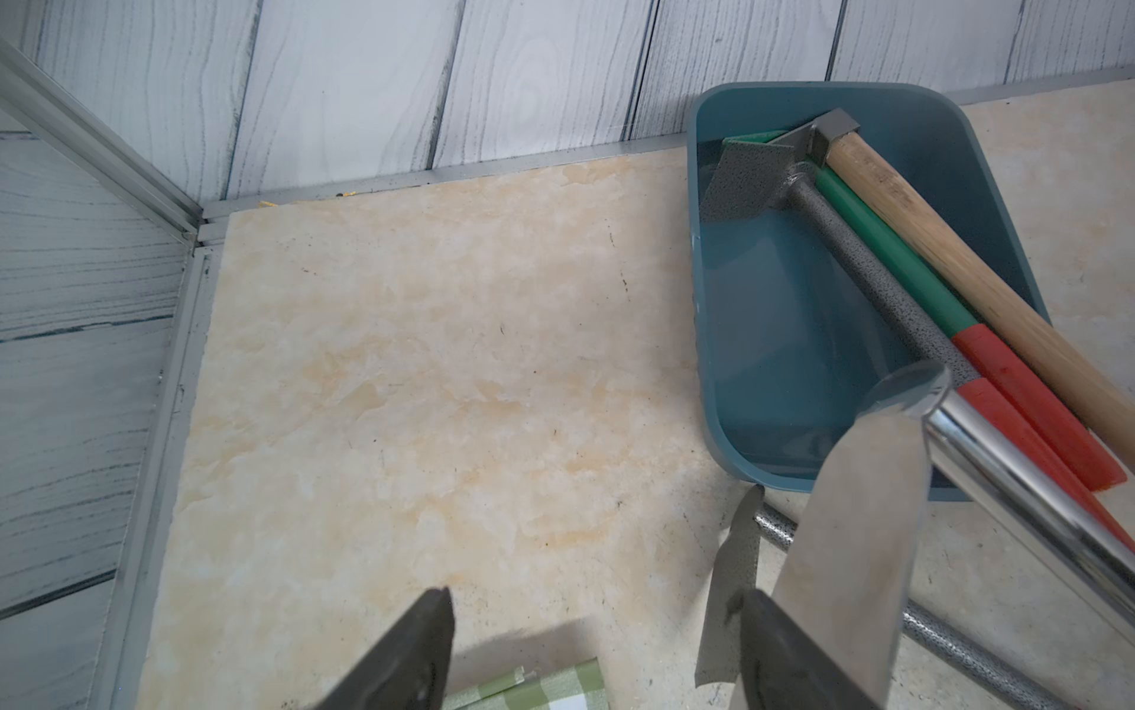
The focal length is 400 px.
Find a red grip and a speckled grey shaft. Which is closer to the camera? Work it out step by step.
Red grip: pixel (1002, 368), depth ≈ 24.5 cm
Speckled grey shaft: pixel (876, 282), depth ≈ 29.2 cm
Comparison: 24.5 < 29.2
Answer: red grip
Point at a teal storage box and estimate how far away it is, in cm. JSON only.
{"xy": [798, 346], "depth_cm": 34.9}
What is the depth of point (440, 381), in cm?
34.9
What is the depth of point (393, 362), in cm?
35.6
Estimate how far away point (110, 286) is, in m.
0.37
